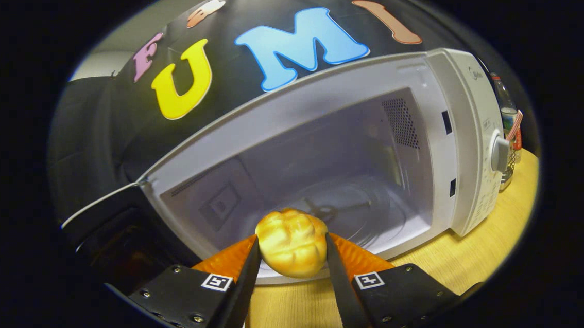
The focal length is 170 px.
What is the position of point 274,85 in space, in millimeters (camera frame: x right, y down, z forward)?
(-48, -241, 404)

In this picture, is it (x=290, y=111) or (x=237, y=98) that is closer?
(x=290, y=111)

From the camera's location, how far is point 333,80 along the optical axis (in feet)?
0.33

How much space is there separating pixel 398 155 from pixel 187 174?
0.23 meters

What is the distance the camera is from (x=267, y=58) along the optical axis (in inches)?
14.90

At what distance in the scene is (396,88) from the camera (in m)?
0.10

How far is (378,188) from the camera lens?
0.841 ft

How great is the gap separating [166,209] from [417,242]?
0.30m

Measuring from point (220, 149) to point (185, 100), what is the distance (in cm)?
50.3

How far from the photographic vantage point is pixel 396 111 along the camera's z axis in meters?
0.14

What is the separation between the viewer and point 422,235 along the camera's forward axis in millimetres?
135

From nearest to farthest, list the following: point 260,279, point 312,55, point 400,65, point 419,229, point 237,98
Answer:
1. point 400,65
2. point 419,229
3. point 260,279
4. point 312,55
5. point 237,98

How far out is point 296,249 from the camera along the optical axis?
0.11 metres

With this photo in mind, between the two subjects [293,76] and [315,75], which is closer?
[315,75]

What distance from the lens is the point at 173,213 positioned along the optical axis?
15.3cm

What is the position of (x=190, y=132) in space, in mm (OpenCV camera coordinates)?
(-334, -121, 478)

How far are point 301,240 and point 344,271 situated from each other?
5.0 centimetres
